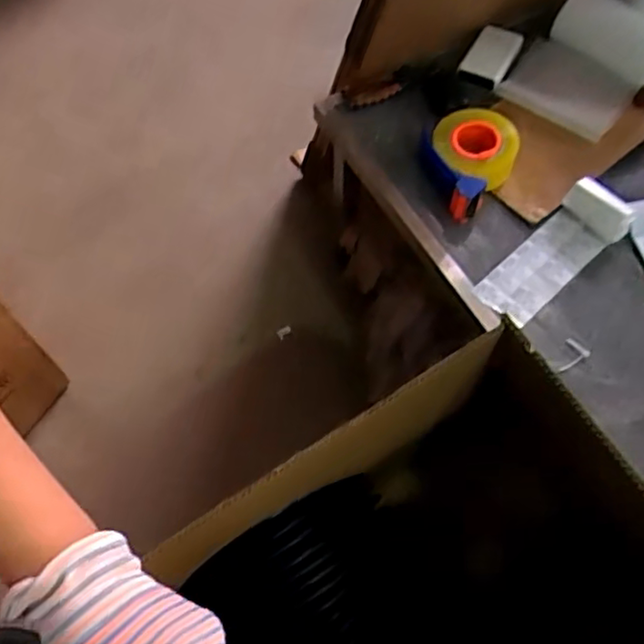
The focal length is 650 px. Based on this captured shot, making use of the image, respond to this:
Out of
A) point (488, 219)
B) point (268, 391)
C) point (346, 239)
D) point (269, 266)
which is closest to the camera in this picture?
point (488, 219)

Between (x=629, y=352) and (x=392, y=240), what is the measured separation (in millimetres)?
450

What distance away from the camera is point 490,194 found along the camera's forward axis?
36.18 inches

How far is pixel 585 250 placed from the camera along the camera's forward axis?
2.901 feet

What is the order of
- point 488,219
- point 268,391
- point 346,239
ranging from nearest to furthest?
point 488,219 < point 346,239 < point 268,391

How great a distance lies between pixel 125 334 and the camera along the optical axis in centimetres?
162.7

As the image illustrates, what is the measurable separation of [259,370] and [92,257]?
2.024ft

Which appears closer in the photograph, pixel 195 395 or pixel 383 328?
pixel 383 328

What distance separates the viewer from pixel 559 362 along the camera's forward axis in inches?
32.41

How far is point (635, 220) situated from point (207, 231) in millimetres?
1067

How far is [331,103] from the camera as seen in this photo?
3.316ft

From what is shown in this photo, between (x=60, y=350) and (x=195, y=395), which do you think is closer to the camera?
(x=195, y=395)

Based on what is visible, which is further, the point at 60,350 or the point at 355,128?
the point at 60,350

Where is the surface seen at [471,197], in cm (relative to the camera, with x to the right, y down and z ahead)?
(20.0, -16.6, 87.2)

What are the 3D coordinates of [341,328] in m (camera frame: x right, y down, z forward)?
(0.038, 0.013, 1.286)

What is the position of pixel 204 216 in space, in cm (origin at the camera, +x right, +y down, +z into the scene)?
(-29.8, -26.6, 165.5)

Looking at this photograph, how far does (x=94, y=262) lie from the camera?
1.68 m

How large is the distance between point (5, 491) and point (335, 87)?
851 mm

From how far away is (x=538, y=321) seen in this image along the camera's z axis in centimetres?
84.6

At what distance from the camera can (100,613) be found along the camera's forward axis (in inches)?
12.15

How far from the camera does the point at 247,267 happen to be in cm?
160.3

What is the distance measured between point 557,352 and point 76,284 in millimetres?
1245

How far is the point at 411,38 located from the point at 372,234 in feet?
1.09
